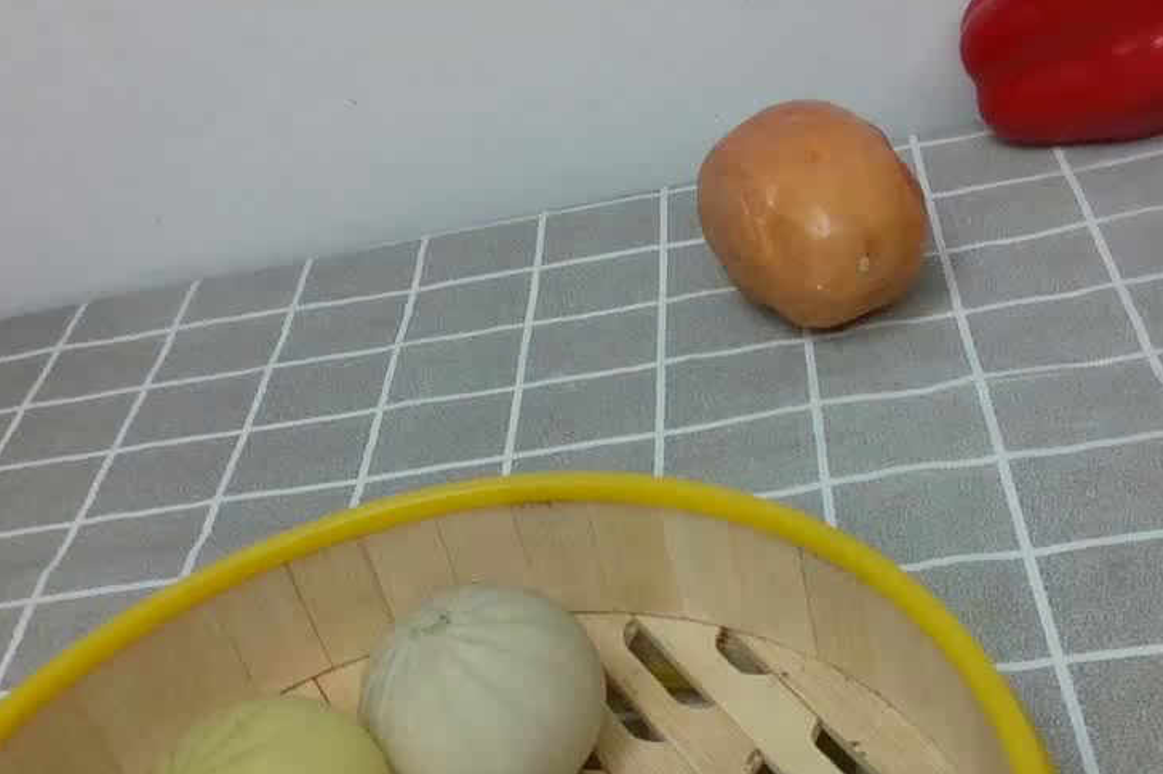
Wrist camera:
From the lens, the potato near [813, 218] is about 424 millimetres away.
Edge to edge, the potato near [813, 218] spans 61 millimetres.
